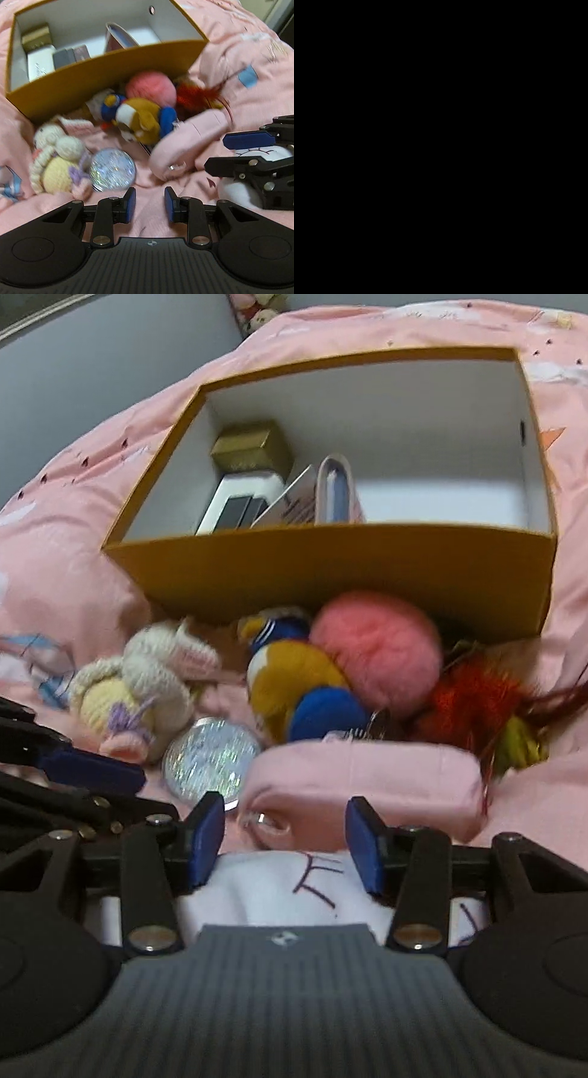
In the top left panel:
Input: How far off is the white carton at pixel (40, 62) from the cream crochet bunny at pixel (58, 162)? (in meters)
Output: Straight line: 0.212 meters.
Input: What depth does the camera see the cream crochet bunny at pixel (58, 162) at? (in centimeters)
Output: The cream crochet bunny at pixel (58, 162) sits about 17.0 centimeters away.
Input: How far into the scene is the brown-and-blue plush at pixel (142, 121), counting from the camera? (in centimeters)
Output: The depth is 19.5 centimeters.
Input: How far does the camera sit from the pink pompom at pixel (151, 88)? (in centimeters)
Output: Maybe 22.4 centimeters.
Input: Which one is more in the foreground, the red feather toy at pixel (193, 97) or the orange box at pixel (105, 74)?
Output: The nearer one is the orange box.
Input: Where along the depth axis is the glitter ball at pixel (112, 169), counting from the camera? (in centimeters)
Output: Roughly 23.5 centimeters from the viewpoint.
